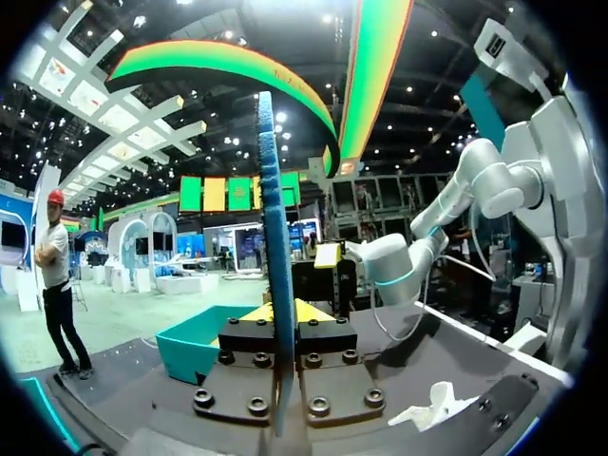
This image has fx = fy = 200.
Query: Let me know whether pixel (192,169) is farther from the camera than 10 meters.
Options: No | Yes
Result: No
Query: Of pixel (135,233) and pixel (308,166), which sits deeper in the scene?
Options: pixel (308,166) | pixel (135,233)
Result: pixel (308,166)
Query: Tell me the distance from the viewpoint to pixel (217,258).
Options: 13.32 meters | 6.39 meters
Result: 6.39 meters
